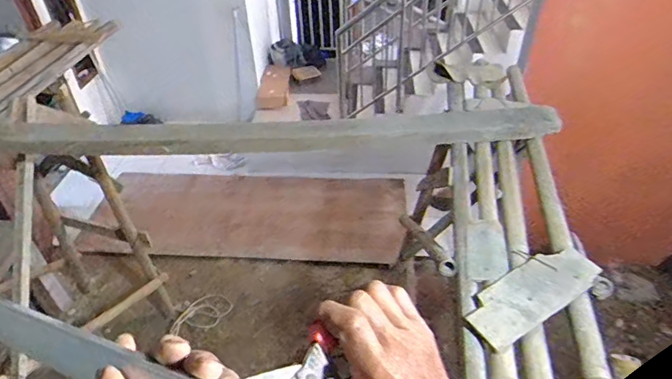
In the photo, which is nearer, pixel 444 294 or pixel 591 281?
pixel 591 281

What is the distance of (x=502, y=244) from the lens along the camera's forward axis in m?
1.241

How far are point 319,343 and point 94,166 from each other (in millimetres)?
2396

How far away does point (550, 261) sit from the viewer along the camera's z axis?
1164 mm

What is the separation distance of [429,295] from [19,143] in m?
2.137

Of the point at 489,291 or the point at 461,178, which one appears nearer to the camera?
the point at 489,291

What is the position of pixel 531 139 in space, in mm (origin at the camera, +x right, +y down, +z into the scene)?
(690, -175, 1656)

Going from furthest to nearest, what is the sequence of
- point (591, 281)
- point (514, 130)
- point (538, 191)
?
point (514, 130) → point (538, 191) → point (591, 281)

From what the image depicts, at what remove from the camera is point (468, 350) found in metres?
1.008

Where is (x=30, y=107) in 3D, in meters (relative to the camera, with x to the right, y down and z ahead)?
(-1.176, -0.313, 1.802)

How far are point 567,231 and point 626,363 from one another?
38.2cm

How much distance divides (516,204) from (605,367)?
542 millimetres

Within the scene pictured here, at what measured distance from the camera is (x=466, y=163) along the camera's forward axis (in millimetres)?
1573

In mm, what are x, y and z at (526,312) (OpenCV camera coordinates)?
(431, 278, 1062)

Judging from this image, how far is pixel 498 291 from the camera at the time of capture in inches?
43.39

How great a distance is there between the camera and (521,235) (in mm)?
1275

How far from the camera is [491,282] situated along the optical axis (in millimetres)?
1143

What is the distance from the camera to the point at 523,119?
5.290ft

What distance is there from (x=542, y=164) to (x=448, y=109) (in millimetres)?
400

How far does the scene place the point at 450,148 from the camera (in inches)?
65.28

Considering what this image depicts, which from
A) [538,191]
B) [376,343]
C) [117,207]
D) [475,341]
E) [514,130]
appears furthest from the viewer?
[117,207]

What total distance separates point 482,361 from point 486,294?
170 mm

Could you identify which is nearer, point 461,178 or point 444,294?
point 461,178
